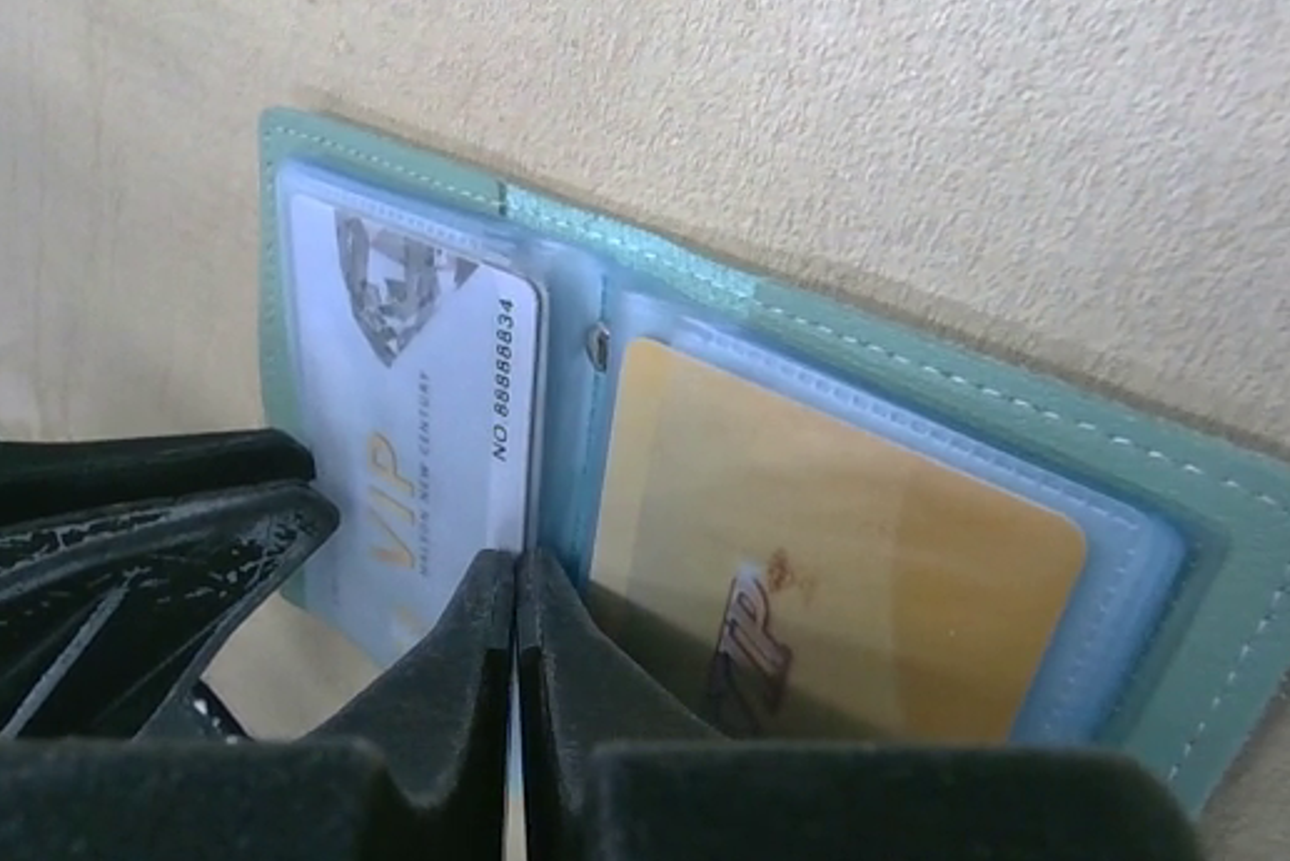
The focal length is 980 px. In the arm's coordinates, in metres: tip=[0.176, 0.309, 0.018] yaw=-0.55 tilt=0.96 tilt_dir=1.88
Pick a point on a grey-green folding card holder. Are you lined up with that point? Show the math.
Grey-green folding card holder: pixel (1223, 640)
Where the gripper would land, going straight down: (548, 556)
Offset right in the image ≈ 0.087 m
Offset up in the image ≈ 0.019 m (measured parallel to the ground, though from here the point appears below the landing spot)
Image right, in the arm's axes = (cos(yaw), sin(yaw)) = (cos(-0.55), sin(-0.55)) = (0.853, -0.523)
Image up, in the arm's axes = (-sin(yaw), cos(yaw)) = (0.523, 0.853)
Move = offset right * image right + offset up * image up = 0.087 * (0.853, -0.523) + 0.019 * (0.523, 0.853) = (0.084, -0.029) m
Target = tip + move = (0.176, 0.309) + (0.084, -0.029) = (0.260, 0.280) m
Distance to move = sqrt(0.084^2 + (-0.029)^2) = 0.089 m
Lined up (within 0.02 m)? 0.089 >= 0.02, so no
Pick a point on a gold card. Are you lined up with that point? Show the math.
Gold card: pixel (819, 582)
Where the gripper would land, going straight down: (548, 556)
Offset right in the image ≈ 0.047 m
Offset up in the image ≈ 0.012 m (measured parallel to the ground, though from here the point appears below the landing spot)
Image right, in the arm's axes = (cos(yaw), sin(yaw)) = (cos(-0.55), sin(-0.55)) = (0.853, -0.523)
Image up, in the arm's axes = (-sin(yaw), cos(yaw)) = (0.523, 0.853)
Move = offset right * image right + offset up * image up = 0.047 * (0.853, -0.523) + 0.012 * (0.523, 0.853) = (0.046, -0.014) m
Target = tip + move = (0.176, 0.309) + (0.046, -0.014) = (0.222, 0.295) m
Distance to move = sqrt(0.046^2 + (-0.014)^2) = 0.048 m
Lined up (within 0.02 m)? 0.048 >= 0.02, so no
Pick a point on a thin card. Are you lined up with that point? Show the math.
Thin card: pixel (415, 333)
Where the gripper would land, going straight down: (548, 556)
Offset right in the image ≈ -0.023 m
Offset up in the image ≈ 0.033 m
Image right, in the arm's axes = (cos(yaw), sin(yaw)) = (cos(-0.55), sin(-0.55)) = (0.853, -0.523)
Image up, in the arm's axes = (-sin(yaw), cos(yaw)) = (0.523, 0.853)
Move = offset right * image right + offset up * image up = -0.023 * (0.853, -0.523) + 0.033 * (0.523, 0.853) = (-0.002, 0.040) m
Target = tip + move = (0.176, 0.309) + (-0.002, 0.040) = (0.174, 0.349) m
Distance to move = sqrt((-0.002)^2 + 0.040^2) = 0.040 m
Lined up (within 0.02 m)? 0.040 >= 0.02, so no
